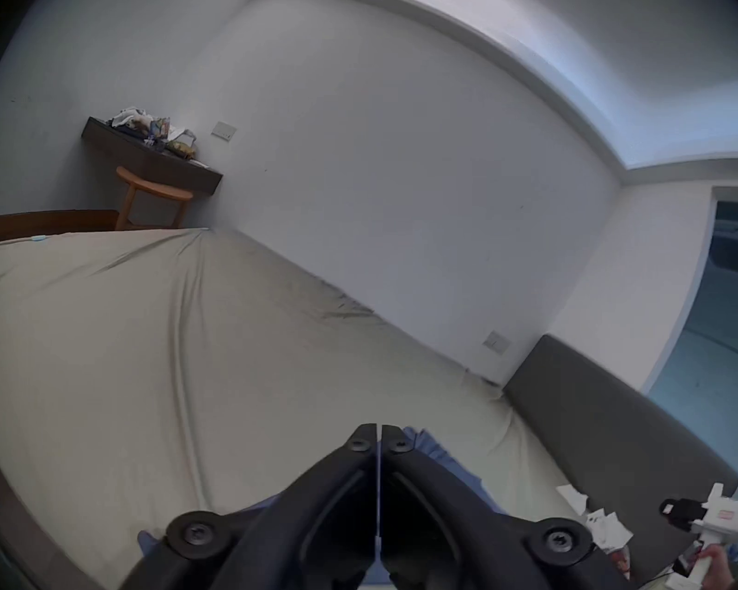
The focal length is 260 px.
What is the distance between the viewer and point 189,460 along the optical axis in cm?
25.0

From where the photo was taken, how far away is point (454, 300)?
1.483 meters

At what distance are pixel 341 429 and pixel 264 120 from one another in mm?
1663

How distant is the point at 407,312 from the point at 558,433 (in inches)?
41.58

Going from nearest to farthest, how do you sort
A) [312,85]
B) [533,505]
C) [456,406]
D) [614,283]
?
[533,505] < [456,406] < [614,283] < [312,85]

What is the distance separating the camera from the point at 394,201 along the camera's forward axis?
1.387 m

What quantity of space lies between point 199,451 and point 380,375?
628mm

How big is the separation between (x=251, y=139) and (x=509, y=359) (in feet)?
7.049

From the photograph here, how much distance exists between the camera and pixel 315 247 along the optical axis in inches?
56.84

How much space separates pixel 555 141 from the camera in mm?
1262

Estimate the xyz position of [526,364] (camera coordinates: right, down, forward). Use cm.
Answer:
(101.0, 44.0, 145.6)

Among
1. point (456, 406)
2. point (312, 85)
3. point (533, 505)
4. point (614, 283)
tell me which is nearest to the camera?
point (533, 505)

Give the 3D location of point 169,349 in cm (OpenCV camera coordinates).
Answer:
(-37.6, 9.5, 39.8)

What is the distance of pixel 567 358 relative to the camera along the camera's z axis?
1150mm

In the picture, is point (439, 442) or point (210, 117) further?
point (210, 117)

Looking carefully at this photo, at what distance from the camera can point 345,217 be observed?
4.627 ft

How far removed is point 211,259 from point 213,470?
79.8 cm

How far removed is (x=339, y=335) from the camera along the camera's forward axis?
94.9cm

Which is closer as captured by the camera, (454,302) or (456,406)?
(456,406)

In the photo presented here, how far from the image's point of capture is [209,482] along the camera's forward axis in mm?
243

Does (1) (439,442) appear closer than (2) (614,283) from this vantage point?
Yes

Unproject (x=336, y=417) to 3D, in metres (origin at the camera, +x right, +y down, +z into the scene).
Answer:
(-0.074, 0.264, 0.529)

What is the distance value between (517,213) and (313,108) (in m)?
1.360
